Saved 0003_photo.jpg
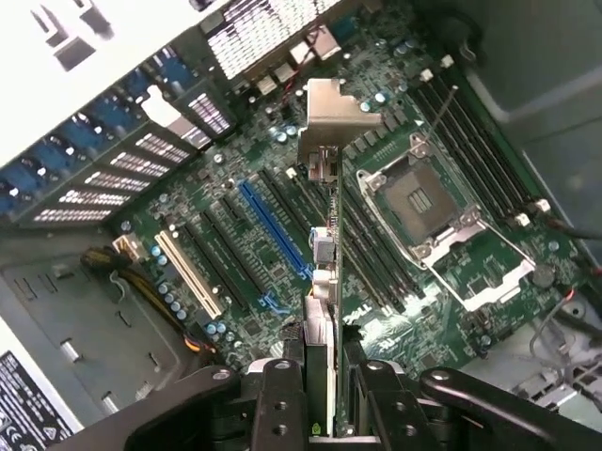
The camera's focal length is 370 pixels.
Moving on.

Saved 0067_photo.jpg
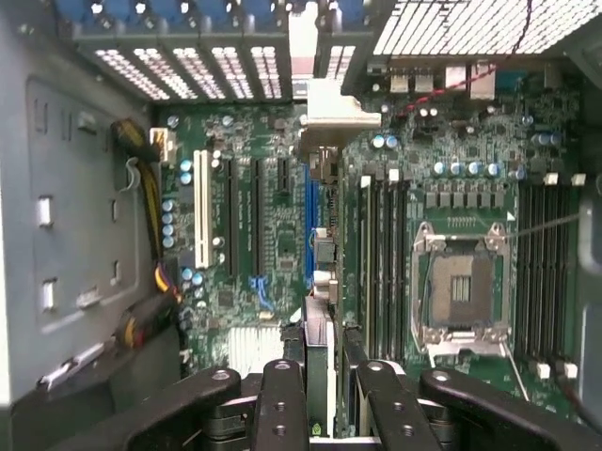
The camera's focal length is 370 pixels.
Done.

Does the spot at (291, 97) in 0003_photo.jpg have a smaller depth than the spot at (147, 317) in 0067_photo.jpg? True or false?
false
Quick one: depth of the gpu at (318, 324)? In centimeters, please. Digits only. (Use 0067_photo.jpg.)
14.4
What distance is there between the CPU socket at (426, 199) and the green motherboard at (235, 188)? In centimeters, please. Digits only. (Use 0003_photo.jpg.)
16.4
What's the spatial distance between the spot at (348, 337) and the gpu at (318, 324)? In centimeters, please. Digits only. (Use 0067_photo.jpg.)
1.2
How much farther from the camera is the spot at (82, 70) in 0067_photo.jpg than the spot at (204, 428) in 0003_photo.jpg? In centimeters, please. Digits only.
10.1
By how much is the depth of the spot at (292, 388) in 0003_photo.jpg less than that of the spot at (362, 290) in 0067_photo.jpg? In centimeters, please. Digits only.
19.3
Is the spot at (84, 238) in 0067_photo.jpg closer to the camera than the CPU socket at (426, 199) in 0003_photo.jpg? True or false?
true
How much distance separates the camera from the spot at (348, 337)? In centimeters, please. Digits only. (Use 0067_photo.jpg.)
14.0
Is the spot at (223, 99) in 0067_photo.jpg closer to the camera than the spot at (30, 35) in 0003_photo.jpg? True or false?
true
